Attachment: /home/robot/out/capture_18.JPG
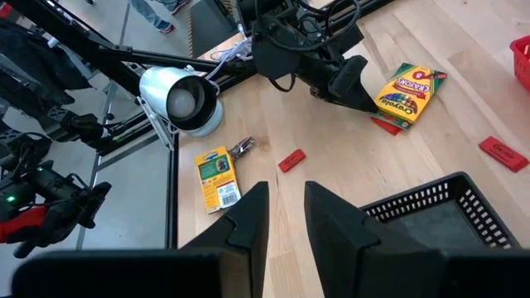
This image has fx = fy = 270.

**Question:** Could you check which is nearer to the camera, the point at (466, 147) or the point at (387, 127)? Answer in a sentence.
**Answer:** Comparing the point at (466, 147) with the point at (387, 127), the nearer to the camera is the point at (466, 147).

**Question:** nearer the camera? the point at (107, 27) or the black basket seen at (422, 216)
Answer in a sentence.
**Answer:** Depth-wise, of the point at (107, 27) and the black basket seen at (422, 216), the nearer is the black basket seen at (422, 216).

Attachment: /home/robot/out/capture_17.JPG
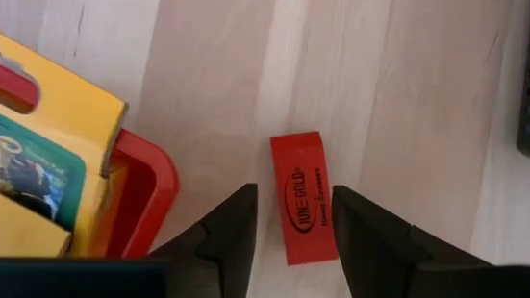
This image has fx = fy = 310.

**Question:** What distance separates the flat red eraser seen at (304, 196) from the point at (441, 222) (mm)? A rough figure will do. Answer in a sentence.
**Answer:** The actual distance between the flat red eraser seen at (304, 196) and the point at (441, 222) is close to 58 mm.

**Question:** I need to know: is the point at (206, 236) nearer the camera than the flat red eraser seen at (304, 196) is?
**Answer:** Yes

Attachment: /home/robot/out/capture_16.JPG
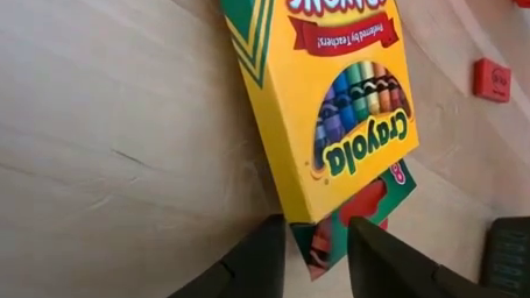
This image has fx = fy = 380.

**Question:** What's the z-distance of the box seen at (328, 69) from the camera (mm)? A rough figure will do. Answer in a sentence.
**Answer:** The camera depth at the box seen at (328, 69) is 102 mm.

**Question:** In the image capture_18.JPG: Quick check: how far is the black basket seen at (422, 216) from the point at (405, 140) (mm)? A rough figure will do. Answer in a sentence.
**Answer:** Going straight from the black basket seen at (422, 216) to the point at (405, 140) covers 117 mm.

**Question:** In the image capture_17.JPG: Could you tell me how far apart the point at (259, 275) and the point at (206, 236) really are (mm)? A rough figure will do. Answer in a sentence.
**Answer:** As the crow flies, the point at (259, 275) to the point at (206, 236) is 68 mm.

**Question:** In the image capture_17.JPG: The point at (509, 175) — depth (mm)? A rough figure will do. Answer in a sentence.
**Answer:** The distance between the lens and the point at (509, 175) is 125 mm.

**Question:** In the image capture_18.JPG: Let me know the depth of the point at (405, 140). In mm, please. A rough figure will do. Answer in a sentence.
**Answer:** The distance from the camera to the point at (405, 140) is 407 mm.

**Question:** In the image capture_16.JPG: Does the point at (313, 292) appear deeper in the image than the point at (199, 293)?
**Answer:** Yes

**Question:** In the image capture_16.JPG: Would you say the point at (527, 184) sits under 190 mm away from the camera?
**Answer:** No

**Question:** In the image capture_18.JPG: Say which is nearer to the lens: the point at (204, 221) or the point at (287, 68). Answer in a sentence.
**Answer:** In the depth comparison of the point at (204, 221) and the point at (287, 68), the closer one is the point at (287, 68).

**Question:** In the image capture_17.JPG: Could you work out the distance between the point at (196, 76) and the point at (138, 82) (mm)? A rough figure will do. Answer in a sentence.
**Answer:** The point at (138, 82) lies at a distance from the point at (196, 76) of about 24 mm.

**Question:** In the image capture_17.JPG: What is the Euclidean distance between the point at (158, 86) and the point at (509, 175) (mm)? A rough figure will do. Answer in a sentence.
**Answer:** The estimated distance from the point at (509, 175) to the point at (158, 86) is 148 mm.

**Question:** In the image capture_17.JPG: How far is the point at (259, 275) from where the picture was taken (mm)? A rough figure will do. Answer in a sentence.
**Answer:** The distance from the camera to the point at (259, 275) is 127 mm.

